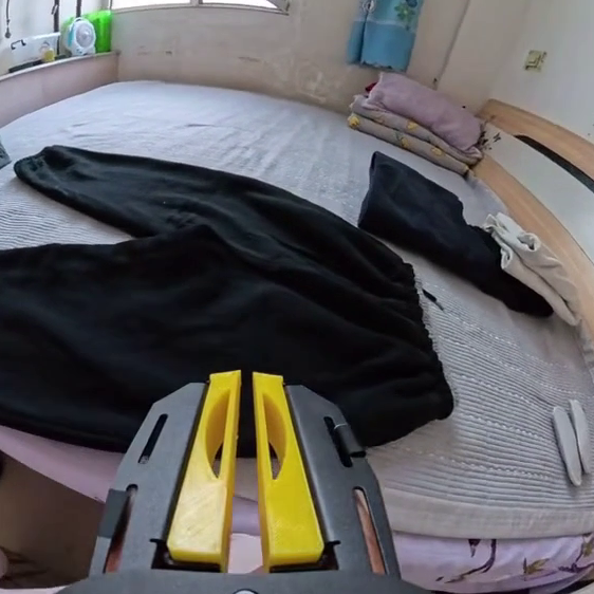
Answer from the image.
Query: Tell me the distance from the camera to the spot at pixel (5, 294).
Result: 0.311 m
Query: Tell me the distance from the camera to the spot at pixel (52, 507).
Result: 0.487 m
Query: Tell me the distance from the camera to the spot at pixel (483, 539).
Result: 0.274 m
Query: Tell me the distance from the camera to the spot at pixel (353, 147).
Result: 1.323 m
Query: Tell me the distance from the camera to the spot at pixel (66, 476).
Result: 0.218 m
Query: Tell me the distance from the camera to the spot at pixel (172, 321).
Result: 0.356 m
Query: depth of the spot at pixel (515, 318)
Result: 0.678 m
Query: Please compute the straight-line distance between the spot at pixel (483, 539) and the spot at pixel (172, 321).
Result: 0.523 m
